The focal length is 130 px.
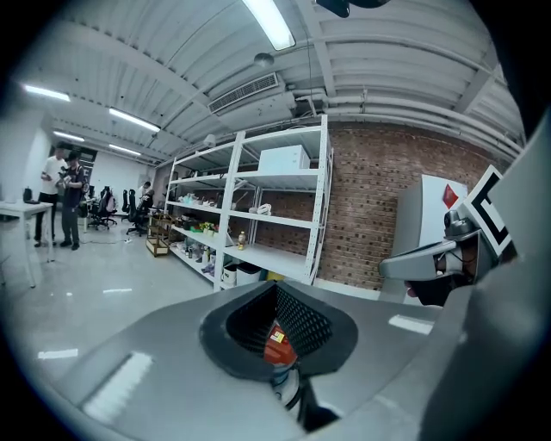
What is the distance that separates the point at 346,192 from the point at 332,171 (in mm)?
320

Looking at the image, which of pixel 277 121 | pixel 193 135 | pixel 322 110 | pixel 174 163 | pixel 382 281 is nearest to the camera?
pixel 382 281

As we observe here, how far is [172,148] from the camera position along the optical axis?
11.322 ft

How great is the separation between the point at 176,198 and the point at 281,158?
9.614 feet

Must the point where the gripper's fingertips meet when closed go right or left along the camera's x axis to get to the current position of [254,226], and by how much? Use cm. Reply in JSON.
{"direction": "left", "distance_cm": 31.2}

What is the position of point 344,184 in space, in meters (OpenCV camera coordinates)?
(0.854, -0.417, 1.448)

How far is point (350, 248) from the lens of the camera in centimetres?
137.6

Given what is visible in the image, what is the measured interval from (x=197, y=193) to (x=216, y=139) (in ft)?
4.22

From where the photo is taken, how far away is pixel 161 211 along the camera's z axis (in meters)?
2.22

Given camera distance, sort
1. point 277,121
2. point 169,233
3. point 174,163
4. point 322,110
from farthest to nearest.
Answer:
point 174,163
point 169,233
point 277,121
point 322,110

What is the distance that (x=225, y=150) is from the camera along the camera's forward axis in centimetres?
159.0

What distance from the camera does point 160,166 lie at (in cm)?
426.0

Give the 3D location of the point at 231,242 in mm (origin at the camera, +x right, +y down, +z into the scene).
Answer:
(-521, 282, 1485)

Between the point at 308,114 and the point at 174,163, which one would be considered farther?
the point at 174,163

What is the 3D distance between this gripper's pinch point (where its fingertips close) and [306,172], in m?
1.01

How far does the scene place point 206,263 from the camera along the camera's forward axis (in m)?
1.70

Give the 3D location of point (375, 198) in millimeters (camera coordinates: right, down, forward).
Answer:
(1176, -237, 1282)

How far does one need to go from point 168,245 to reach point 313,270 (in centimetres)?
253.8

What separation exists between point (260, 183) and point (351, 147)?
1.29 metres

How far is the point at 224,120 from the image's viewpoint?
1847 mm

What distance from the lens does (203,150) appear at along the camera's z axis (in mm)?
2972

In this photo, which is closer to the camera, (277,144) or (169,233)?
(277,144)

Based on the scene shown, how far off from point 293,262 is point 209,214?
1943mm

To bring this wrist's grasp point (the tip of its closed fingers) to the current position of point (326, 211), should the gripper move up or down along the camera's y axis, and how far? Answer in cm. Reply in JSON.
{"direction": "up", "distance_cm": 13.9}

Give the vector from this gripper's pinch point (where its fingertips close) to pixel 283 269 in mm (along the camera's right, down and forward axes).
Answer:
(66, 374, 945)

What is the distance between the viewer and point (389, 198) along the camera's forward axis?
1.21 metres

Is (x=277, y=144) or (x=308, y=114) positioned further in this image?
(x=308, y=114)
